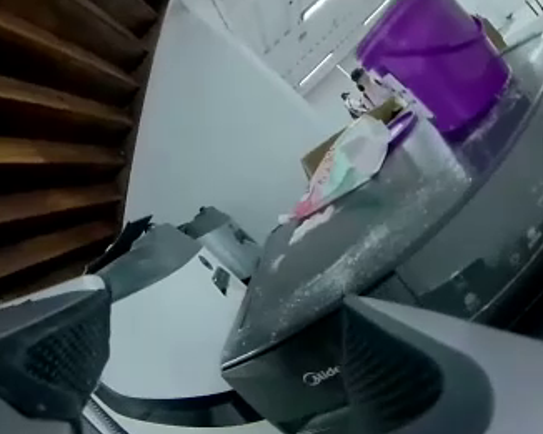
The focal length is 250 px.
In this image, point (272,137) is behind point (318,369) by roughly 135 cm.
From the viewpoint of this photo, point (142,325) is 43 cm away.
The real-world distance between point (142,325) and point (312,246) is approximately 35 cm.
The straight-line distance between point (318,369) and point (52,162) is 142 cm.
Point (312,246) has a depth from the camera of 38 cm.
The segment joining point (197,140) and point (24,253) has a length of 124 cm.
Point (52,162) sits 97 cm from the camera.
The camera sees point (197,140) at a depth of 155 cm.
